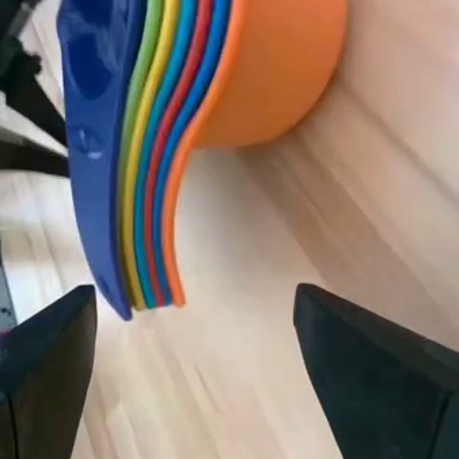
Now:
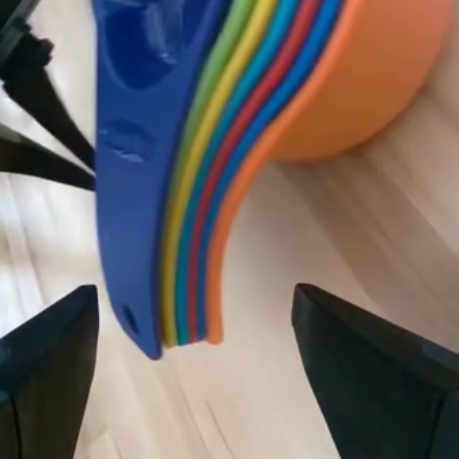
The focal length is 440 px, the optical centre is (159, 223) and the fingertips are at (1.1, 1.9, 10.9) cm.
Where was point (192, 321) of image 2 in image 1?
[156, 287]
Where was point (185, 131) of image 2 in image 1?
[123, 132]
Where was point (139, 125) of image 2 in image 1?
[92, 128]
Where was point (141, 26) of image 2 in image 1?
[97, 47]
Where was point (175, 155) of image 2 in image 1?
[118, 153]
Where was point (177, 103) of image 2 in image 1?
[113, 110]
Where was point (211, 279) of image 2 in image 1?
[163, 252]
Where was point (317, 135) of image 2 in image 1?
[244, 124]
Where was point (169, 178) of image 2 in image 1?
[117, 172]
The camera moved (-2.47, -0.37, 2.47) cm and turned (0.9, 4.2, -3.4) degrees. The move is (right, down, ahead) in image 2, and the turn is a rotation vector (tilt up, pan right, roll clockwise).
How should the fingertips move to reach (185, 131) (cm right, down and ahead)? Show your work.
Same point in image 1: (123, 132)
Lens distortion: small
Without the rotation = (123, 132) rotated by (-0.9, -4.2, 3.4) degrees = (96, 136)
Disparity in x = 96 - 185 = -89 px
Pixels from centre = 96 - 159 = -63 px
Depth = (focal length × move right - pixels from centre × move ahead) / disparity = (440 × (-2.47) - (-63) × 2.47) / (-89) = (-1086.8 - (-155.61)) / (-89) = -931.19 / (-89) = 10.5 cm
Right of the camera = (x - centre x) × depth / focal length = (185 - 159) × 10.5 / 440 = 0.6 cm
Down from the camera = (y - centre y) × depth / focal length = (131 - 223) × 10.5 / 440 = -2.2 cm
From the fingertips = (right, down, depth) - fingertips = (0.6, -2.2, 10.5) - (1.1, 1.9, 10.9) = (-0.5, -4.1, -0.4) cm
Between the fingers? no
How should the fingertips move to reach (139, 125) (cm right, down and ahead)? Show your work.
Same point in image 1: (92, 128)
Lens distortion: small
Without the rotation = (92, 128) rotated by (-0.9, -4.2, 3.4) degrees = (65, 129)
Disparity in x = 65 - 139 = -74 px
Pixels from centre = 65 - 159 = -94 px
Depth = (focal length × move right - pixels from centre × move ahead) / disparity = (440 × (-2.47) - (-94) × 2.47) / (-74) = (-1086.8 - (-232.18)) / (-74) = -854.62 / (-74) = 11.5 cm
Right of the camera = (x - centre x) × depth / focal length = (139 - 159) × 11.5 / 440 = -0.5 cm
Down from the camera = (y - centre y) × depth / focal length = (125 - 223) × 11.5 / 440 = -2.6 cm
From the fingertips = (right, down, depth) - fingertips = (-0.5, -2.6, 11.5) - (1.1, 1.9, 10.9) = (-1.6, -4.5, 0.6) cm
Between the fingers? no
